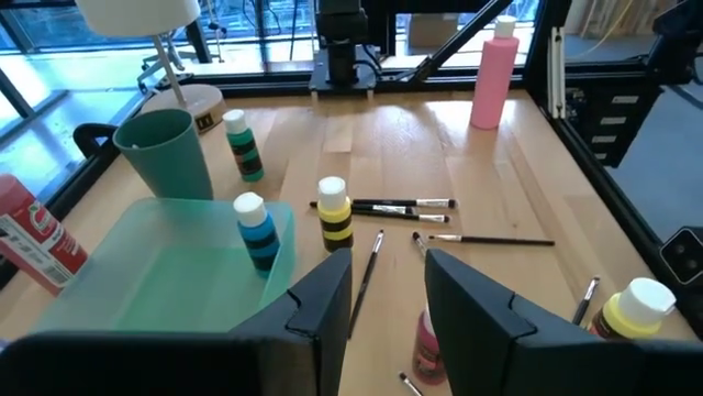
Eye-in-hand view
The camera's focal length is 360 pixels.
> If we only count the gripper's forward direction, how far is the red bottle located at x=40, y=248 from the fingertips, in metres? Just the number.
0.205
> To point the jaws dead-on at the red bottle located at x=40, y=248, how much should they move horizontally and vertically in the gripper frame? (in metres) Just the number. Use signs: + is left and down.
0.314, 0.102
